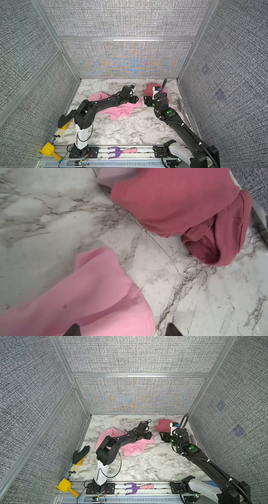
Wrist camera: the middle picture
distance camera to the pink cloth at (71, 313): 0.141 metres
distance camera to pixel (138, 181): 0.158 metres
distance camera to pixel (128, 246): 0.214 metres
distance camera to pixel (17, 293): 0.141 metres
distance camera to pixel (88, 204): 0.205 metres
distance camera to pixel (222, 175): 0.197 metres
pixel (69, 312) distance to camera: 0.141 metres
